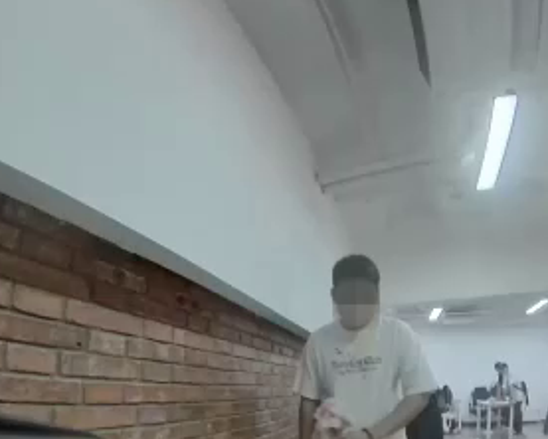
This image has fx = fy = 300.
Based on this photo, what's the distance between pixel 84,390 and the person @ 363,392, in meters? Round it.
0.96 m.
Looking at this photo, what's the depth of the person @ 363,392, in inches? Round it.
39 in.
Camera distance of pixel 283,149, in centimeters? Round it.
187 cm.
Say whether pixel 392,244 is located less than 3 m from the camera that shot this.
No.
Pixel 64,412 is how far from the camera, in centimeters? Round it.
40 cm.
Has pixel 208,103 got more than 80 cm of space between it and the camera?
Yes.
